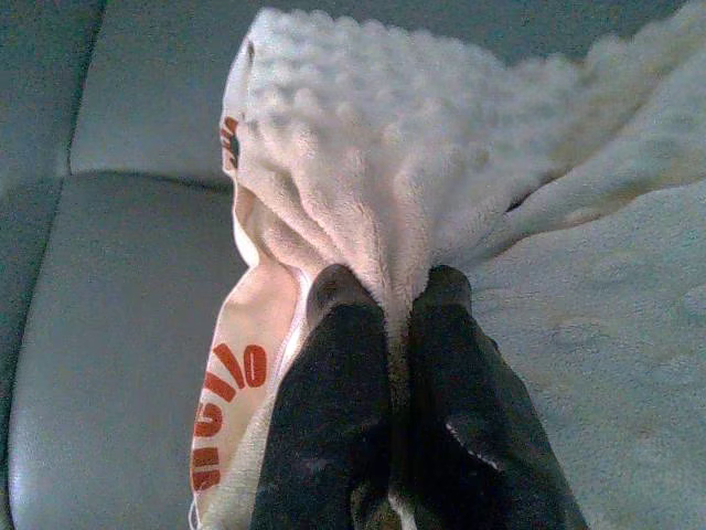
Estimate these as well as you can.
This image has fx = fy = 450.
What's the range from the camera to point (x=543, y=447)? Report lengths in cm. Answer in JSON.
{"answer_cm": 6.0}
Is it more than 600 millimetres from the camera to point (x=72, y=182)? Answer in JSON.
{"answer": false}
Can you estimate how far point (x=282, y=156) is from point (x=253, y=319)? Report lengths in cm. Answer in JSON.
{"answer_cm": 5.3}
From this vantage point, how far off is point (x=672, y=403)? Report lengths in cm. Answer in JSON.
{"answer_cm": 8.4}
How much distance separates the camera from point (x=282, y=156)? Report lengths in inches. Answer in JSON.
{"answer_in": 4.5}
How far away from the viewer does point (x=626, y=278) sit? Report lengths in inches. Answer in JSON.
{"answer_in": 4.0}
